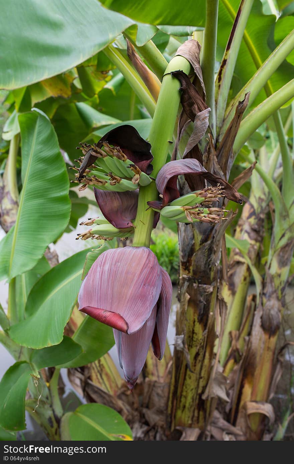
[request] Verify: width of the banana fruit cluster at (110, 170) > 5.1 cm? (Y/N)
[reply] Y
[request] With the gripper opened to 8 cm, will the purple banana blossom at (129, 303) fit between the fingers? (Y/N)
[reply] N
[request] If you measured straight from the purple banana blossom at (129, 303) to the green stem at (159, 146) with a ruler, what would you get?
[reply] 28.6 cm
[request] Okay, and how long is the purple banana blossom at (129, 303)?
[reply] 22.8 cm
